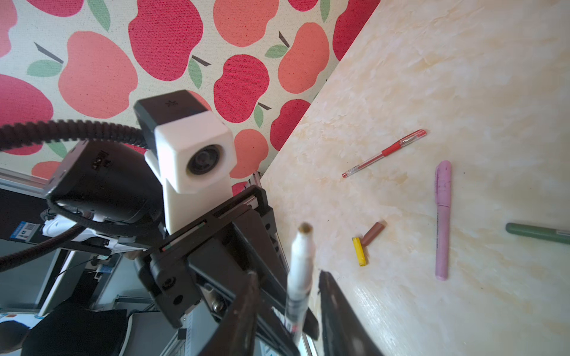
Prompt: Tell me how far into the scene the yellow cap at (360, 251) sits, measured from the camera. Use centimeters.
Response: about 30.6 cm

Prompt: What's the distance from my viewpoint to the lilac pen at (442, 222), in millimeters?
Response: about 242 mm

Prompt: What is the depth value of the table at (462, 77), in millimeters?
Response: about 297 mm

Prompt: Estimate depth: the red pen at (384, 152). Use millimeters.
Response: about 342 mm

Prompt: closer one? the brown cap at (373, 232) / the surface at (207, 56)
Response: the brown cap at (373, 232)

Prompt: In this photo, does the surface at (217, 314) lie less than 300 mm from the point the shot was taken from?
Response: yep

